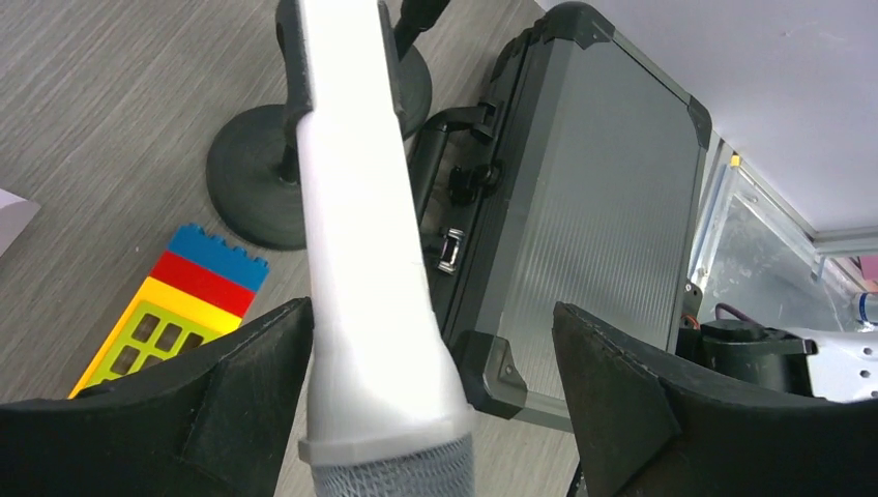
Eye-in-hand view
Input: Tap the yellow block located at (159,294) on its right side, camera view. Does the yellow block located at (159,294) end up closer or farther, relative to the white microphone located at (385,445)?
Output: Farther.
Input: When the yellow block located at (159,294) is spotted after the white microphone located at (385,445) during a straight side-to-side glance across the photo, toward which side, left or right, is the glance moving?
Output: Left.
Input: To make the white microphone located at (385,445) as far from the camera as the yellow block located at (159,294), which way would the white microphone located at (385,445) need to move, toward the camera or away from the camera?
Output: Away from the camera.
